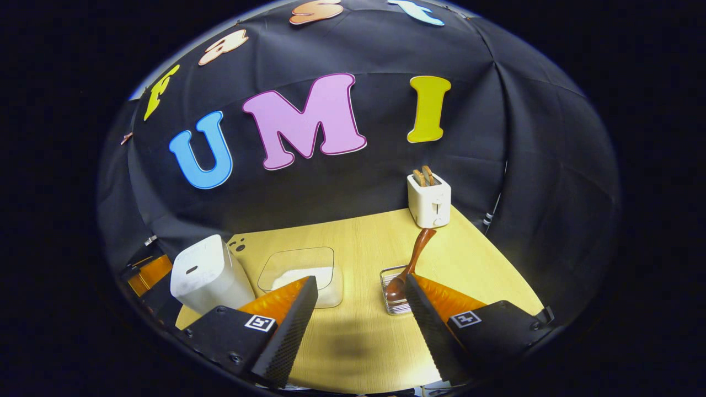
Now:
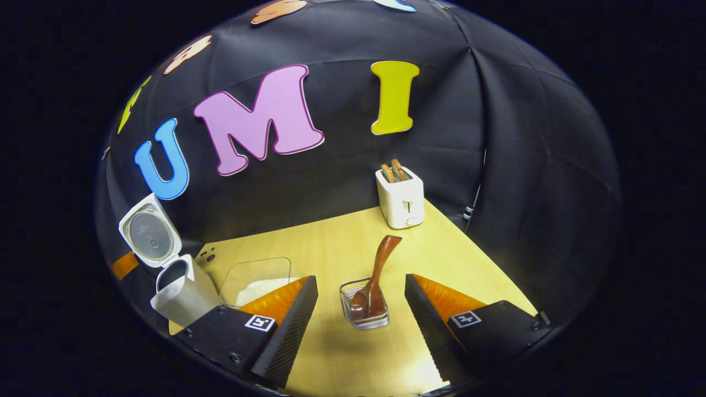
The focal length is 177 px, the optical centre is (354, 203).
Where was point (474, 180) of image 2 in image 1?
[495, 188]
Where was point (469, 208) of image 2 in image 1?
[488, 215]
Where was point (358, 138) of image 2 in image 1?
[393, 144]
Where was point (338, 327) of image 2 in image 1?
[365, 314]
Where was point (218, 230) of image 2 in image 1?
[250, 221]
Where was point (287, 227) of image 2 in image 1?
[320, 222]
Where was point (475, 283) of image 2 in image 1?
[490, 280]
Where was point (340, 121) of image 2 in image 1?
[380, 128]
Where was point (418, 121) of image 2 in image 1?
[448, 132]
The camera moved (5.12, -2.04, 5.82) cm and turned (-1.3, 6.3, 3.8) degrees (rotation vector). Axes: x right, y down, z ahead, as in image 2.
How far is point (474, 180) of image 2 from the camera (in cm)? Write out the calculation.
Same point in image 1: (495, 188)
Lens distortion: too large to triangulate
Depth ≈ 62.9 cm
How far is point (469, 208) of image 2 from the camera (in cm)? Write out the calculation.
Same point in image 1: (488, 215)
Lens distortion: too large to triangulate
Depth ≈ 69.8 cm
